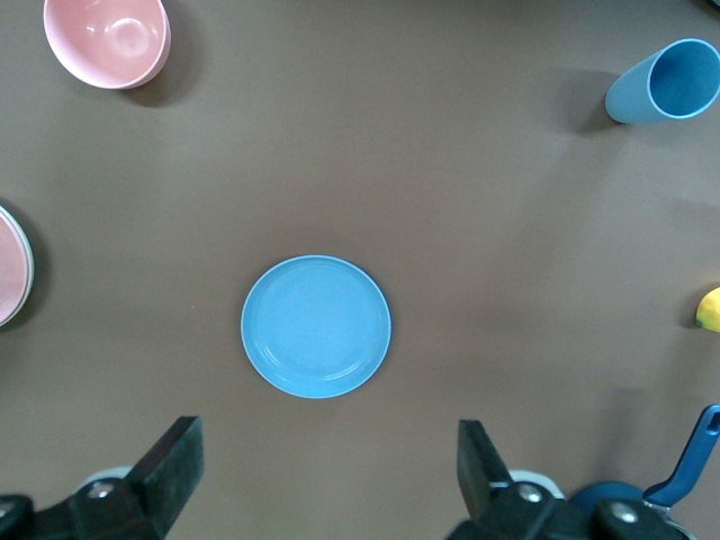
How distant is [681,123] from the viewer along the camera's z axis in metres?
0.558

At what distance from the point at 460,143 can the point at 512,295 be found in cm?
21.6

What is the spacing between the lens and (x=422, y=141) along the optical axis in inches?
22.04

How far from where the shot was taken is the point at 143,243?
22.90 inches

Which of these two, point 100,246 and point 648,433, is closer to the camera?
point 100,246

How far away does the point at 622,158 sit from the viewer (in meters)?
0.565

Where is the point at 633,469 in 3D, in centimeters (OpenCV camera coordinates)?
(40.7, 29.7, 64.7)

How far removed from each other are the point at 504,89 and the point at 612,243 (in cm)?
25.2

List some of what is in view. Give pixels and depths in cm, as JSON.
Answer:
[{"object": "blue plate", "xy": [316, 326], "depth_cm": 59.9}]

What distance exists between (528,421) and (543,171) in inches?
13.98

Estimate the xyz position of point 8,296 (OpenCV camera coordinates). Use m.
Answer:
(-0.472, 0.033, 0.574)

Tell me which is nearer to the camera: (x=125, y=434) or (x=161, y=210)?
(x=161, y=210)

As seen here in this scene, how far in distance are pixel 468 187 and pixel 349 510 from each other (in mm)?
506

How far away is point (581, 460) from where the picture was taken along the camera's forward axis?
0.643 meters

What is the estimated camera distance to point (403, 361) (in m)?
0.613

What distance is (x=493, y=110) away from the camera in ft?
1.816

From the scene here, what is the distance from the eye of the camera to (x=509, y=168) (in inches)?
22.31

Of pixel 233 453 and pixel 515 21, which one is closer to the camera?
pixel 515 21
